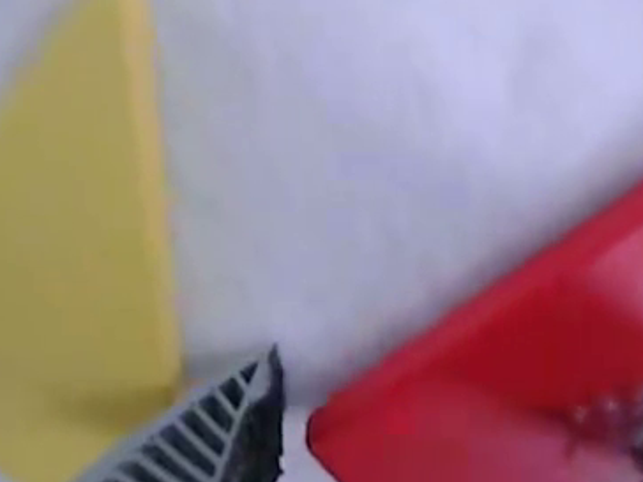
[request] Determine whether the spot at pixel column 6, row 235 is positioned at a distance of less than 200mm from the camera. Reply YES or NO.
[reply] YES.
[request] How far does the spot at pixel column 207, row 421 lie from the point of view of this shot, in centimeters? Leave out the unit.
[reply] 10.1
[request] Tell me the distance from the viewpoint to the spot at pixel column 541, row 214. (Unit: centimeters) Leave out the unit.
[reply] 10.6
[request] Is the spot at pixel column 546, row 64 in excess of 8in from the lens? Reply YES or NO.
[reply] NO.
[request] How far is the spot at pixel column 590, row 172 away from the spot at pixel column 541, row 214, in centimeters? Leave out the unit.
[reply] 0.8
